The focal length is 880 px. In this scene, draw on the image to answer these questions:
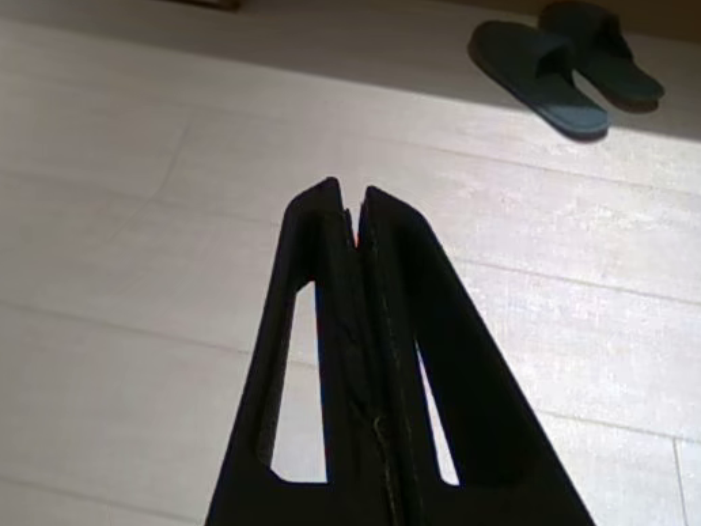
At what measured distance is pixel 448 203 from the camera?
1.119m

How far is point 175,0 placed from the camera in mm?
1361

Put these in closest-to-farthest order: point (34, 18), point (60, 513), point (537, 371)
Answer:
point (60, 513)
point (537, 371)
point (34, 18)

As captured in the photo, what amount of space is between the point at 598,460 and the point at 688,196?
1.502ft

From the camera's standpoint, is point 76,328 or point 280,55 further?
point 280,55

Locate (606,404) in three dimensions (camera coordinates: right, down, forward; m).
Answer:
(0.265, 0.147, 0.940)

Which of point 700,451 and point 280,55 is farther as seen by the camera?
point 280,55

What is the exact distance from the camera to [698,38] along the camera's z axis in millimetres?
1467

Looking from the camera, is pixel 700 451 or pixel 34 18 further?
pixel 34 18

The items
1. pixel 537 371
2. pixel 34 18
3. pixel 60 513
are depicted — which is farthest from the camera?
pixel 34 18

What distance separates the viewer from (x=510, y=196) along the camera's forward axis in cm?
114.5

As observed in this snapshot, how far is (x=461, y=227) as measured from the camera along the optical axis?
1087 millimetres

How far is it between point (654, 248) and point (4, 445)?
2.580 ft

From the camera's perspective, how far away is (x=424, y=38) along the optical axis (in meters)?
1.372

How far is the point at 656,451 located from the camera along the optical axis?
90.6 cm

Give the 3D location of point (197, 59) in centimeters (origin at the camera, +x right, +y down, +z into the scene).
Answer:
(-22.5, -29.9, 126.0)

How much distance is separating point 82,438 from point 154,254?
0.247 meters

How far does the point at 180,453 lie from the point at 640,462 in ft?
1.493

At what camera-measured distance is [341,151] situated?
116.1cm

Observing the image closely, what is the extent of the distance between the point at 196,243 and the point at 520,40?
2.067ft

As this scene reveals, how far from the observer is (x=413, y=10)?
1.425 metres

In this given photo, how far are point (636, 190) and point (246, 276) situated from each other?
0.542 meters

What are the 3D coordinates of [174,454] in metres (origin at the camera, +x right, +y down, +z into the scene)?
(-0.168, 0.181, 0.825)
